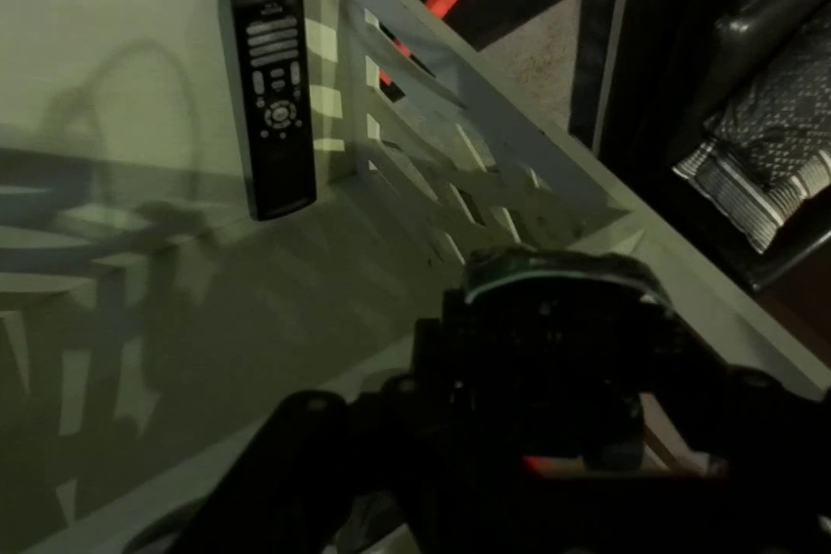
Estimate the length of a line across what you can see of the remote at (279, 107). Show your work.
Actual span: about 5.7 cm
Edge pixels: (242, 110), (310, 106)
Span in pixels = sqrt((310 - 242)^2 + (110 - 106)^2) = 68 px
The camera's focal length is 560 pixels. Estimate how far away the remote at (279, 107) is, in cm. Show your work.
Distance from the camera = focal length * actual span / span in pixels = 560 * 5.7 / 68 = 46.9 cm
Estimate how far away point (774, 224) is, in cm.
133.2
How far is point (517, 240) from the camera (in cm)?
40.0
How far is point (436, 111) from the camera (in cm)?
41.3
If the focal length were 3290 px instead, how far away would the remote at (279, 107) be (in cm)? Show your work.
Distance from the camera = focal length * actual span / span in pixels = 3290 * 5.7 / 68 = 275.8 cm
